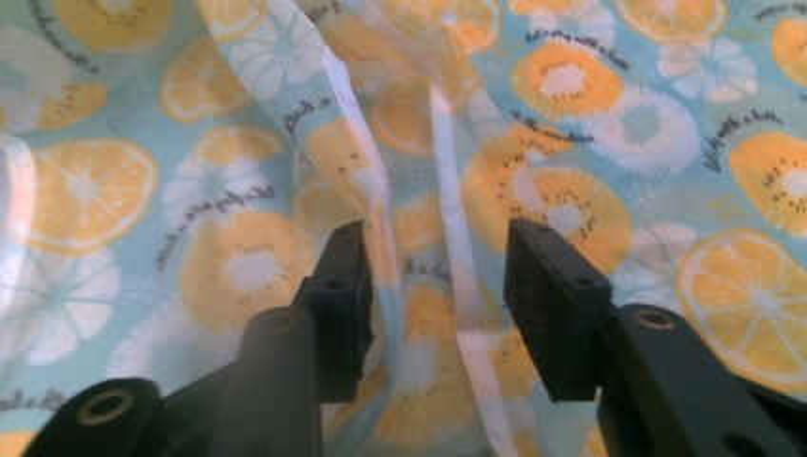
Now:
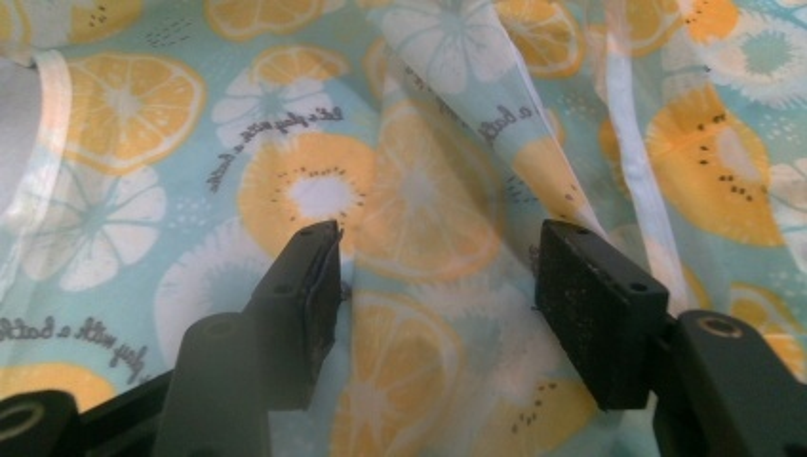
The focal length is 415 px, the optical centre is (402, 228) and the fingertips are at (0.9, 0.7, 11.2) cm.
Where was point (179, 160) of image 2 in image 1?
[131, 241]
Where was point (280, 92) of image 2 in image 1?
[220, 172]
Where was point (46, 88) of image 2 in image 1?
[14, 181]
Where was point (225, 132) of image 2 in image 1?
[171, 213]
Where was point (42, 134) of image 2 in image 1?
[9, 226]
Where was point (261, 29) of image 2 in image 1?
[206, 111]
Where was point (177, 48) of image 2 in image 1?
[134, 131]
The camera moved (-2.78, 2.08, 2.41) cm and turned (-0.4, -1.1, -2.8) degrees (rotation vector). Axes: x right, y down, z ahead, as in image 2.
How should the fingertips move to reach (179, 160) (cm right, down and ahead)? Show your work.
Match in image 1: (131, 241)
Lens distortion: small
Without the rotation = (131, 241) rotated by (0.4, 1.1, 2.8) degrees = (142, 225)
Shift in y = 225 - 160 = 65 px
Pixels from centre = 225 - 228 = -3 px
Depth = (focal length × move down - pixels from centre × move ahead) / shift = (415 × 2.08 - (-3) × 2.41) / 65 = (863.2 - (-7.23)) / 65 = 870.43 / 65 = 13.4 cm
Right of the camera = (x - centre x) × depth / focal length = (179 - 402) × 13.4 / 415 = -7.2 cm
Down from the camera = (y - centre y) × depth / focal length = (160 - 228) × 13.4 / 415 = -2.2 cm
Offset = (right, down, depth) - fingertips = (-7.2, -2.2, 13.4) - (0.9, 0.7, 11.2) = (-8.1, -2.9, 2.2) cm
Is that point where the fingertips would close? no
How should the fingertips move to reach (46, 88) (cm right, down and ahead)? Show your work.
Match in image 1: (14, 181)
Lens distortion: small
Without the rotation = (14, 181) rotated by (0.4, 1.1, 2.8) degrees = (31, 161)
Shift in y = 161 - 88 = 73 px
Pixels from centre = 161 - 228 = -67 px
Depth = (focal length × move down - pixels from centre × move ahead) / shift = (415 × 2.08 - (-67) × 2.41) / 73 = (863.2 - (-161.47)) / 73 = 1024.67 / 73 = 14.0 cm
Right of the camera = (x - centre x) × depth / focal length = (46 - 402) × 14.0 / 415 = -12.0 cm
Down from the camera = (y - centre y) × depth / focal length = (88 - 228) × 14.0 / 415 = -4.7 cm
Offset = (right, down, depth) - fingertips = (-12.0, -4.7, 14.0) - (0.9, 0.7, 11.2) = (-12.9, -5.4, 2.8) cm
Is that point where the fingertips would close? no
